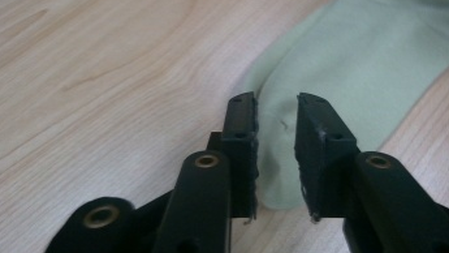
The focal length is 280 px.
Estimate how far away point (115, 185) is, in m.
0.141
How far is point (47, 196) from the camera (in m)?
0.138
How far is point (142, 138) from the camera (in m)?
0.151
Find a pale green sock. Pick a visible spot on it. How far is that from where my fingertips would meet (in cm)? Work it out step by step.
Where the fingertips would meet: at (274, 127), depth ~ 11.4 cm
Pale green sock: at (366, 54), depth ~ 17.3 cm
Forward = object depth - fingertip depth = 17.3 - 11.4 = 5.9 cm
Right of the fingertips ~ 6.2 cm
Down from the fingertips ~ -4.1 cm
Total distance = sqrt(forward**2 + right**2 + down**2) = sqrt(5.9**2 + 6.2**2 + (-4.1)**2) = 9.5 cm
